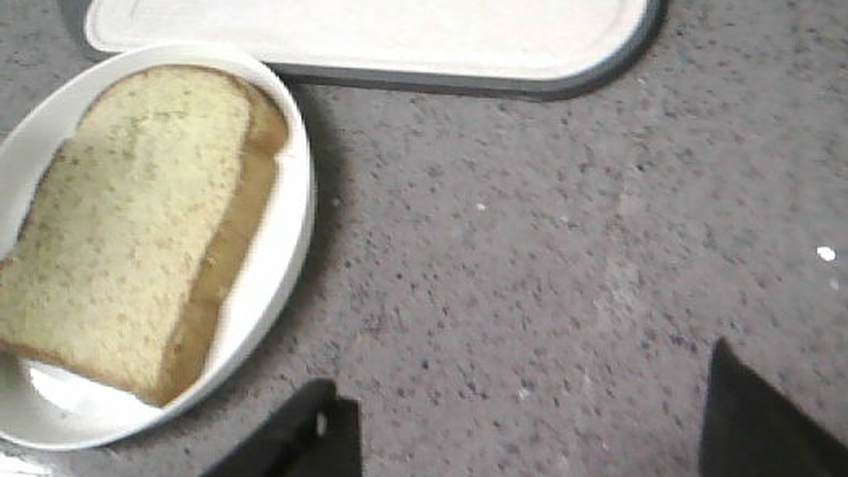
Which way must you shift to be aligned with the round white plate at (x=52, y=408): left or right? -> left
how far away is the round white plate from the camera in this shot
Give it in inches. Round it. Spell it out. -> thirteen inches
